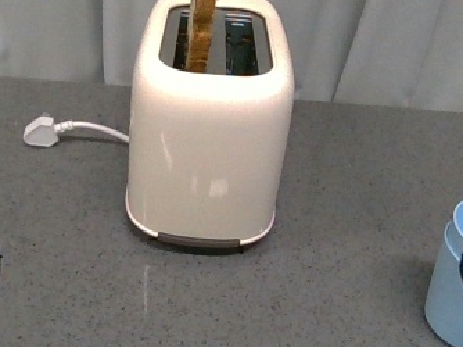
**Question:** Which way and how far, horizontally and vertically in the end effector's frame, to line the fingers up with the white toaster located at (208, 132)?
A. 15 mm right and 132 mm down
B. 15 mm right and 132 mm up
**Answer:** A. 15 mm right and 132 mm down

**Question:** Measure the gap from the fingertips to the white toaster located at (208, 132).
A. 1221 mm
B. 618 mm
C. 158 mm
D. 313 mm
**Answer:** D. 313 mm

